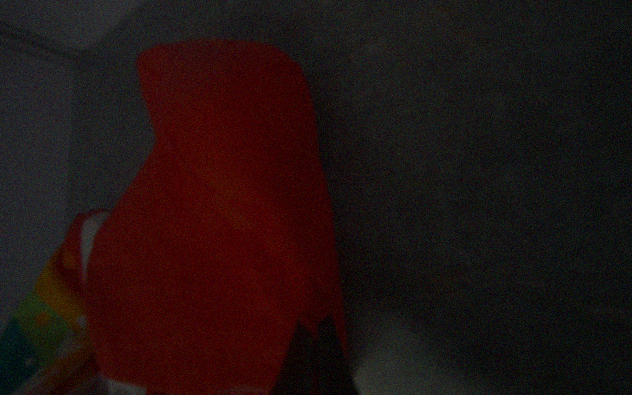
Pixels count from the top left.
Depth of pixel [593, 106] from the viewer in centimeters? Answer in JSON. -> {"value_cm": 7.2}
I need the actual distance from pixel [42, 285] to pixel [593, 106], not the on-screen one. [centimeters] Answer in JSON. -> {"value_cm": 46.0}
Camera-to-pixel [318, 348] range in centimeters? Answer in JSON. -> {"value_cm": 7.4}
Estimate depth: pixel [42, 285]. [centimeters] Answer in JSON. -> {"value_cm": 27.1}
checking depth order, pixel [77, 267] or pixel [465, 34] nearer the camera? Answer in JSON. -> {"value": "pixel [465, 34]"}
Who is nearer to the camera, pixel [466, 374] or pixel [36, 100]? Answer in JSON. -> {"value": "pixel [466, 374]"}
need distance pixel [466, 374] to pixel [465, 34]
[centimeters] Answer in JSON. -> {"value_cm": 12.1}
